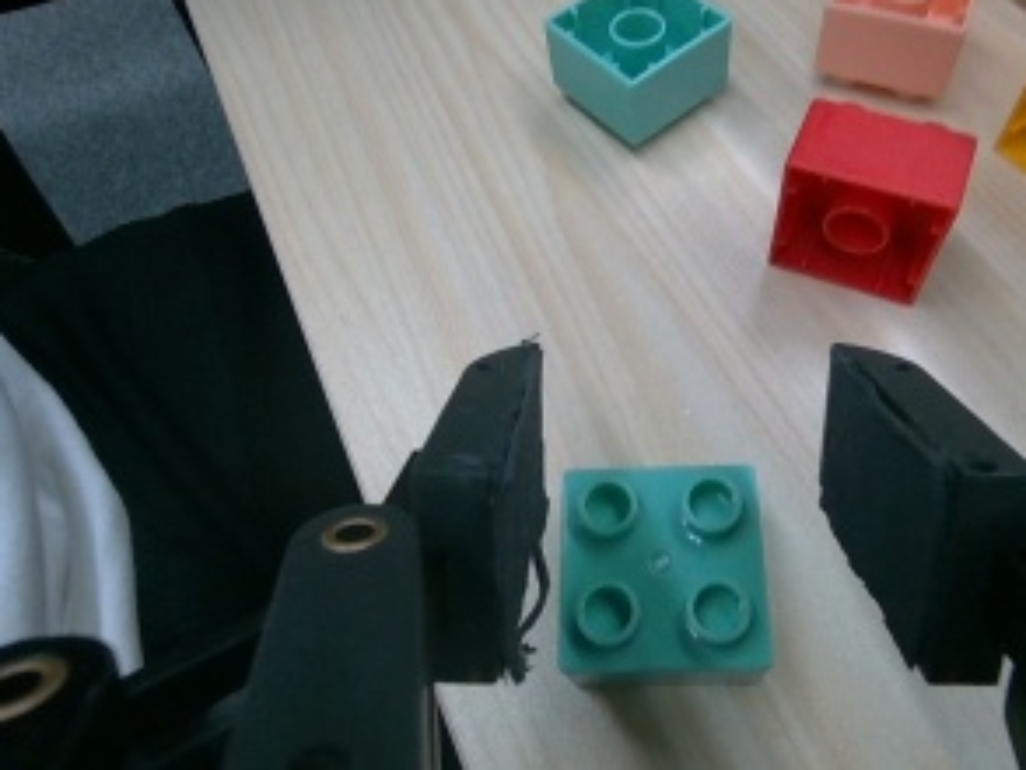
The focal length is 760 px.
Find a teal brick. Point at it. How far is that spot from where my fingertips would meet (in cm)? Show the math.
Where the fingertips would meet: pixel (678, 397), depth ≈ 11.2 cm
Teal brick: pixel (639, 40), depth ≈ 18.4 cm
Forward = object depth - fingertip depth = 18.4 - 11.2 = 7.2 cm
Right of the fingertips ≈ -0.4 cm
Down from the fingertips ≈ -8.2 cm
Total distance = √(forward² + right² + down²) = √(7.2² + (-0.4)² + (-8.2)²) = 10.9 cm
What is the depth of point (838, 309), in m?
0.160
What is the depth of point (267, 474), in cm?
23.4
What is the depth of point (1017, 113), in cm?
16.8
